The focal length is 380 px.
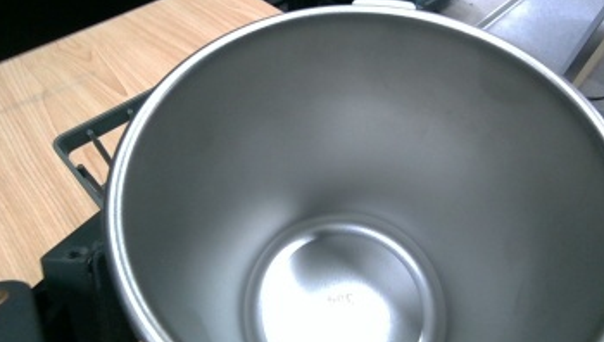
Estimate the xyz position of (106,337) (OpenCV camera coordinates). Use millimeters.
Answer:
(-36, 30, 69)

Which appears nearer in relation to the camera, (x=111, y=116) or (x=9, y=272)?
(x=111, y=116)

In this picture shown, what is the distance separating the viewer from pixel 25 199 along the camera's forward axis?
0.277 metres

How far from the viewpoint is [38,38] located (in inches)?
30.62

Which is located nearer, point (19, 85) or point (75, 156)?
point (75, 156)

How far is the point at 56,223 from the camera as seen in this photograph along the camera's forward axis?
0.867ft

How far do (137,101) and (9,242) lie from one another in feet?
0.517

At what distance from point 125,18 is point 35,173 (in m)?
0.213

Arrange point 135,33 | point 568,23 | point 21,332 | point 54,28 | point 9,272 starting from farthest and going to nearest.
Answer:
point 568,23 > point 54,28 > point 135,33 > point 9,272 > point 21,332

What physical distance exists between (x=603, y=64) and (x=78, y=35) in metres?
1.712

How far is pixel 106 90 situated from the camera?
0.347 m

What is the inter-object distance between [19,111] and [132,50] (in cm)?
11.3

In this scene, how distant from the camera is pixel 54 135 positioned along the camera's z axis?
31.5 centimetres

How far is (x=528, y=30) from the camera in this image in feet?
5.085

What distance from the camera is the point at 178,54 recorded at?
379 millimetres

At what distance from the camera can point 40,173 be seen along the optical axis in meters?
0.291

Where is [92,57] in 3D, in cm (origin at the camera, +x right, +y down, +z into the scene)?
(-20.7, -11.2, 37.7)

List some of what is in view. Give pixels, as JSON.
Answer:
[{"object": "handle", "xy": [382, 2]}]
